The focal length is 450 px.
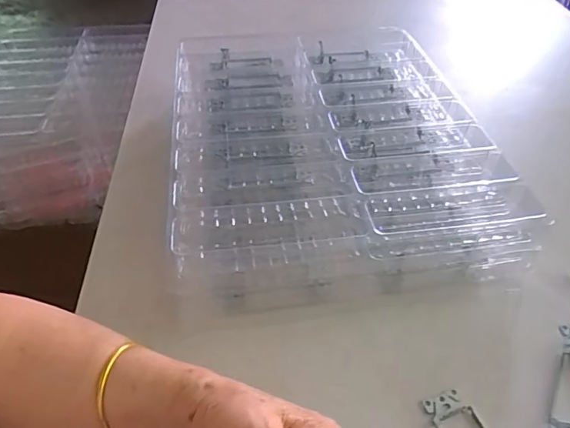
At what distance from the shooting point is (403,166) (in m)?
0.485

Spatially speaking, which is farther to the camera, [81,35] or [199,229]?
[81,35]

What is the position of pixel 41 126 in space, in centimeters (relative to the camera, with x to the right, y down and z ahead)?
(-41.1, -14.8, 79.8)

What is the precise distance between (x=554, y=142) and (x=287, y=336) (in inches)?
18.35

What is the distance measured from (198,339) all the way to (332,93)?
0.346m

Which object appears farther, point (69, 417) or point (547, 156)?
point (547, 156)

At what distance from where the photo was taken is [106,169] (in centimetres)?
80.2

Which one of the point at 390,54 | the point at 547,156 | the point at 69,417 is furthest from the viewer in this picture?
the point at 390,54

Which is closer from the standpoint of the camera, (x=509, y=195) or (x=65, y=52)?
(x=509, y=195)

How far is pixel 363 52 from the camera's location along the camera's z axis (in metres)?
0.668

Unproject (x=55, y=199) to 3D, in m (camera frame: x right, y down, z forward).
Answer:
(-0.401, -0.025, 0.826)

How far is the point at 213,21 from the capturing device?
1.028 m

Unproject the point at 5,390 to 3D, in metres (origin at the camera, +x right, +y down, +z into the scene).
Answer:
(-0.197, 0.125, 0.335)

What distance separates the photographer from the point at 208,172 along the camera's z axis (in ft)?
1.600

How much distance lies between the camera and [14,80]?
0.925 metres

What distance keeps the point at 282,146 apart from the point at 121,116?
41.4 cm

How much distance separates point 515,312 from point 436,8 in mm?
793

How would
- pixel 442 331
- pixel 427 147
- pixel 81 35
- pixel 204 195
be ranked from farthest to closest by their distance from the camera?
pixel 81 35 > pixel 427 147 > pixel 204 195 > pixel 442 331

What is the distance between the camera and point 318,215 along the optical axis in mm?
436

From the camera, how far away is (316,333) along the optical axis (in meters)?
0.412

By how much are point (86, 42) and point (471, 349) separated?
3.258ft

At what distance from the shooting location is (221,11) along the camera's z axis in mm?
1029

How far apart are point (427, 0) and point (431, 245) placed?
80.1 cm
